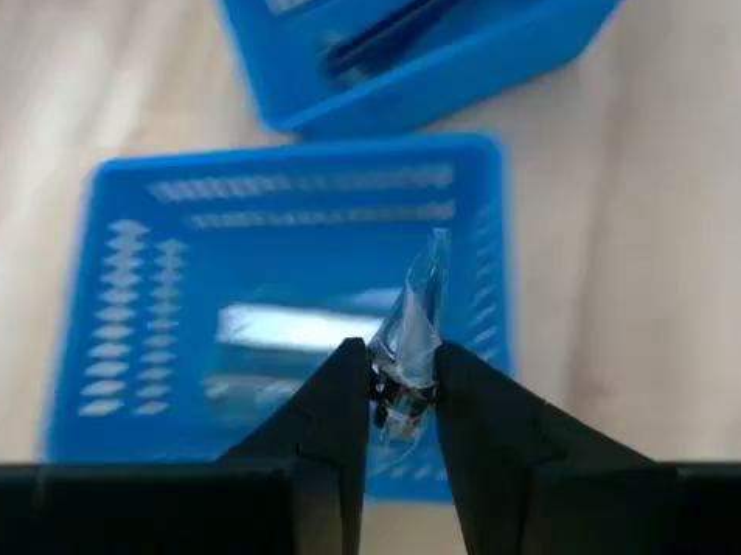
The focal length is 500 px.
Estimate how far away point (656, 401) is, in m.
0.186
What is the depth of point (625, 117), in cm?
21.5
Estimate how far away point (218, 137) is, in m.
0.255
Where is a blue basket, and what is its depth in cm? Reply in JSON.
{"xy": [288, 226], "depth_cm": 21.9}
